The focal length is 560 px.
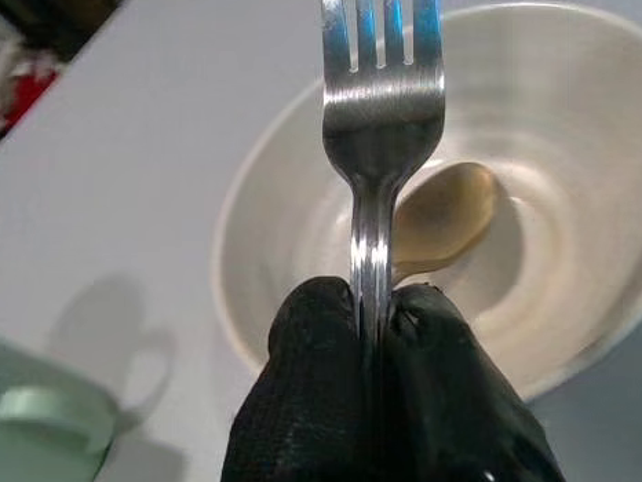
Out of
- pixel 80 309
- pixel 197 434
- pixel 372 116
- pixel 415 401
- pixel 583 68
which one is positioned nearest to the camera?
pixel 415 401

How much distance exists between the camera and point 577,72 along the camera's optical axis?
193mm

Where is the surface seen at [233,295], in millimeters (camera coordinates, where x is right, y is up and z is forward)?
(-31, -20, 203)

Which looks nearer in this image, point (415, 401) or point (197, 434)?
point (415, 401)

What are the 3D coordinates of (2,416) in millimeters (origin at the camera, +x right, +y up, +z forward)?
(-129, -71, 224)

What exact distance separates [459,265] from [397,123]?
0.354 ft

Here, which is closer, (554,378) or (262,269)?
(554,378)

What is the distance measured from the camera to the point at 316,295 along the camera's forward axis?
0.291ft

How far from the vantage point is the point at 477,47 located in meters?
0.22

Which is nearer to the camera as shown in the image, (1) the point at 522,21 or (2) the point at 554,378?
(2) the point at 554,378

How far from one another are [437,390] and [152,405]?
242 millimetres

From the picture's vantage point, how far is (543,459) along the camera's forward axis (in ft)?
0.21

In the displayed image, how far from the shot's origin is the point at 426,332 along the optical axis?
0.08 metres

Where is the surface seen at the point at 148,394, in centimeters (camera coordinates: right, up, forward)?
(-8.8, -7.8, 28.3)

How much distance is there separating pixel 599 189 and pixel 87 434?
23.7cm

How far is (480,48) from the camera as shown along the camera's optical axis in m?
0.22

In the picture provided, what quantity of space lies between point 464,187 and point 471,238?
0.072 ft

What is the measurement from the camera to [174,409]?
0.27m

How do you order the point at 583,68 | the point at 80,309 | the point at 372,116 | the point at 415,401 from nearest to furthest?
1. the point at 415,401
2. the point at 372,116
3. the point at 583,68
4. the point at 80,309

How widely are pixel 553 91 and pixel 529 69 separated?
0.01m

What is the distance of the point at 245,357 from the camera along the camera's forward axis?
18.5 cm

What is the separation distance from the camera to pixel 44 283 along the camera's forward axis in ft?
1.30

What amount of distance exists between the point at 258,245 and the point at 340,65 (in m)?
0.11
